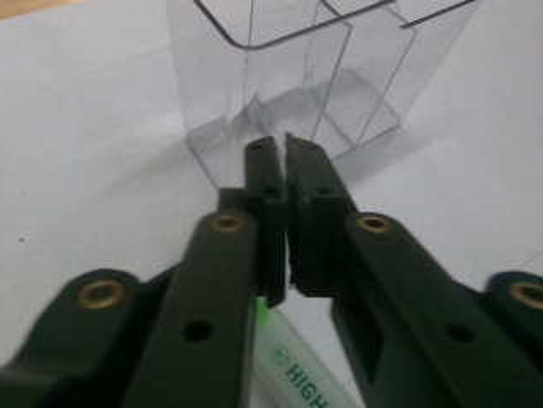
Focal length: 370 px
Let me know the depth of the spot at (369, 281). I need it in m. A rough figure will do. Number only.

0.07

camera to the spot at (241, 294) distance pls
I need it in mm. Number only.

61

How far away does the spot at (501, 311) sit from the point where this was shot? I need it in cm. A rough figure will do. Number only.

6

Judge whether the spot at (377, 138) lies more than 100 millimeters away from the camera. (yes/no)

Yes.

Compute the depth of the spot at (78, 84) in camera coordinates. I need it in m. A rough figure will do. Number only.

0.22

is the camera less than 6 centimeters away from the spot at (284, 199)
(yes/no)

No.

